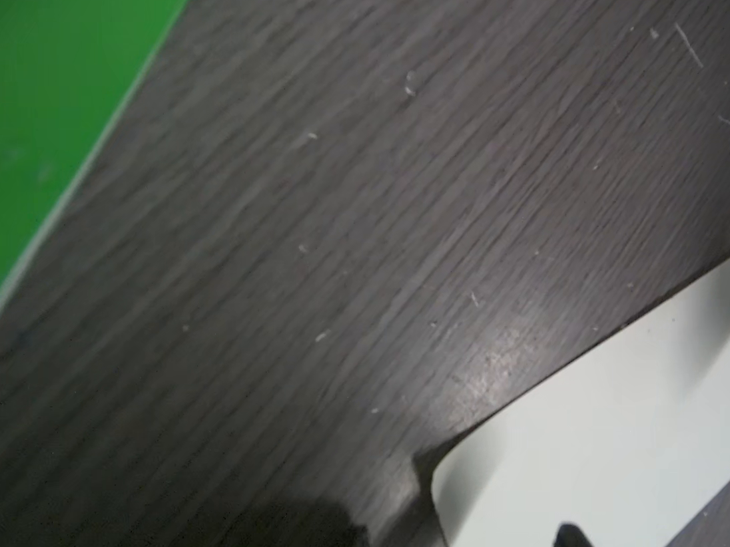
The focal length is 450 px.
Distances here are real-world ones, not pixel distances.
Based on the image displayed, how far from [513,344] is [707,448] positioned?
0.284ft

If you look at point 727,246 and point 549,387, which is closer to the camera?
point 549,387

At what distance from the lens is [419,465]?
99 millimetres

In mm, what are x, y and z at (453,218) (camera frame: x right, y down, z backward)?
(21, -12, -101)

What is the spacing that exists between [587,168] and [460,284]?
0.048 metres

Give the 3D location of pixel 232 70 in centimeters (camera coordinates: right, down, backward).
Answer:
(-2.2, -3.4, -8.9)

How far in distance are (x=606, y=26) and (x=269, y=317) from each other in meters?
0.111

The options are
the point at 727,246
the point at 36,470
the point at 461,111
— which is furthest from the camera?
the point at 727,246

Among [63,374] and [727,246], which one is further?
[727,246]

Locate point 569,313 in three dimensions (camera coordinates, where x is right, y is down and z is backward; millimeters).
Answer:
(55, 10, -110)

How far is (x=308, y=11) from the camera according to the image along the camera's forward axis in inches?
3.65

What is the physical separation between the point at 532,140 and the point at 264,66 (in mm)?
62

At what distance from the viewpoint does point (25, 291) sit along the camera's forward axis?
81mm

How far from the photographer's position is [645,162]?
118 mm

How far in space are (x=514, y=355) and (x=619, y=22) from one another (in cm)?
9.0

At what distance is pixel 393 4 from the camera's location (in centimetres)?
9.7

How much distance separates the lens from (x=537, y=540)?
10.7cm

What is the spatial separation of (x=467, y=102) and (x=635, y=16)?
0.202 ft

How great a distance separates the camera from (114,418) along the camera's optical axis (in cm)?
8.4

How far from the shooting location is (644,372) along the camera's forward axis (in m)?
0.118

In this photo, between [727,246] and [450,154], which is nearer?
[450,154]

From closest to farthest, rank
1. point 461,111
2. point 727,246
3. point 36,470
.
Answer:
1. point 36,470
2. point 461,111
3. point 727,246

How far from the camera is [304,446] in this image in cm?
9.2
